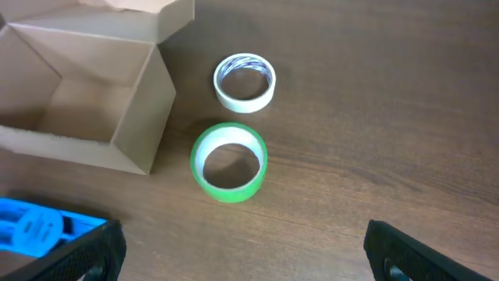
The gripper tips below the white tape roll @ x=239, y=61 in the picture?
yes
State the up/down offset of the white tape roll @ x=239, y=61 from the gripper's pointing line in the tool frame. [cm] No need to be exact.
up 2
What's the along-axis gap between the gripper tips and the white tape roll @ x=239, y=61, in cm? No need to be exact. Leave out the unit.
34
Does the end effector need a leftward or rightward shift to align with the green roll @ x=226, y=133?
left
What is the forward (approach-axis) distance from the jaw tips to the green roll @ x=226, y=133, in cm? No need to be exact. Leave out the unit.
22
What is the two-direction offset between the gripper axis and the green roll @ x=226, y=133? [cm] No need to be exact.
left 3 / down 5
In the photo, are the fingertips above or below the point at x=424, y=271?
above
